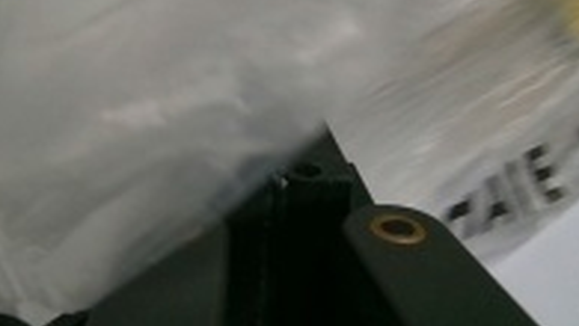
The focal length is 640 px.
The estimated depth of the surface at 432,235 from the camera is 7.5 cm.
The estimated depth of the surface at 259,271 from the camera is 8.2 cm.
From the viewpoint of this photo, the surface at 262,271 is 8.2 cm away.
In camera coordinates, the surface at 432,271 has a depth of 6.9 cm.
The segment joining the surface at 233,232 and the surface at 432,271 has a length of 2.4 cm.
